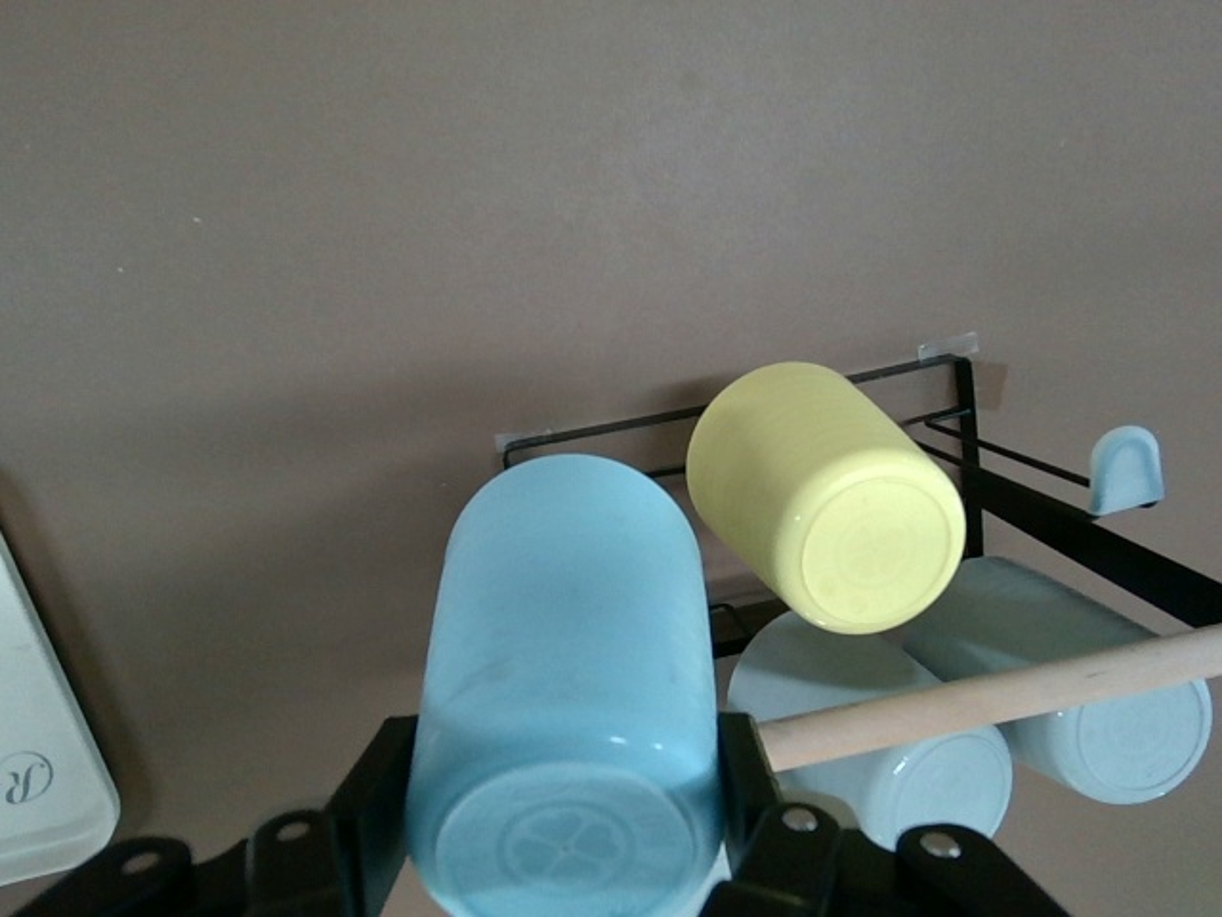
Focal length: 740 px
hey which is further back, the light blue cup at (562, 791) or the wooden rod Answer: wooden rod
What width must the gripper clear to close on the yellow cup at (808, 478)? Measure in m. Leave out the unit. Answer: 0.061
